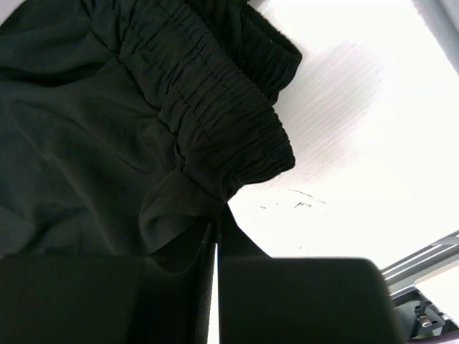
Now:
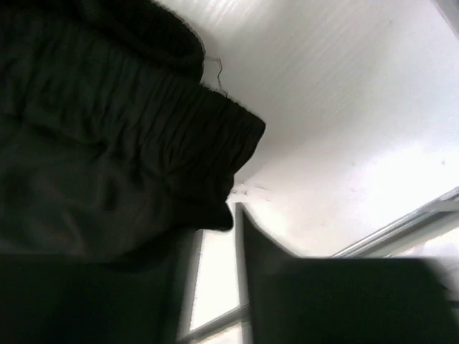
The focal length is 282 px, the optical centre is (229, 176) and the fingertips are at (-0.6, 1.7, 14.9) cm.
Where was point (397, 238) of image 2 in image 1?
[427, 266]
